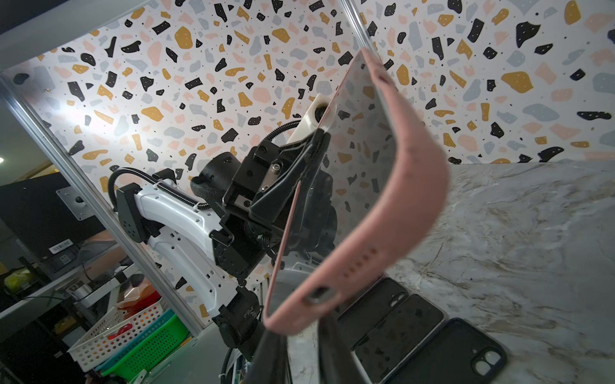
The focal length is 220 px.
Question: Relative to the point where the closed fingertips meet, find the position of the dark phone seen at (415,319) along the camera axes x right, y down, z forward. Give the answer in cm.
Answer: (18.5, 14.8, 25.8)

